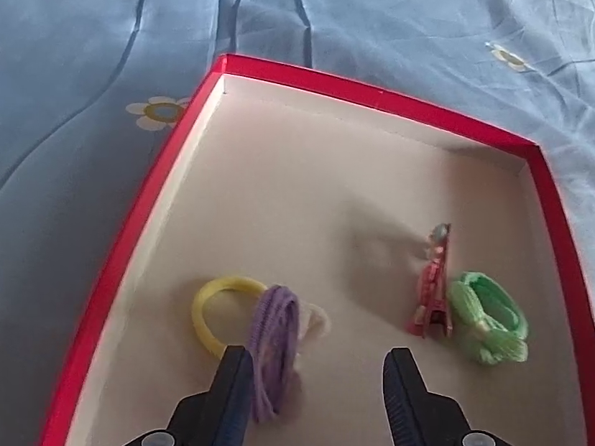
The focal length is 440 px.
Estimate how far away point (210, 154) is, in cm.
22.5
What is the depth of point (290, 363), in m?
0.155
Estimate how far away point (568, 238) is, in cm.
21.5
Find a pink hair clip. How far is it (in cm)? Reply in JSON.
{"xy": [435, 296], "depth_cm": 18.8}
